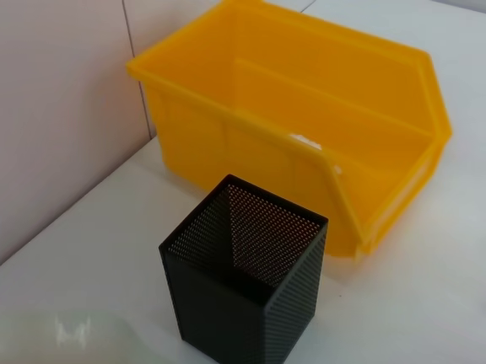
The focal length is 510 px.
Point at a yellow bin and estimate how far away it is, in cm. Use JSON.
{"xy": [309, 110], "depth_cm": 47.3}
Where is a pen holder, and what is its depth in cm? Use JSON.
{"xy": [245, 273], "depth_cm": 39.5}
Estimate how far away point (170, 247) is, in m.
0.302
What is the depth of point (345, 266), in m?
0.403
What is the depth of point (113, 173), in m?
0.496
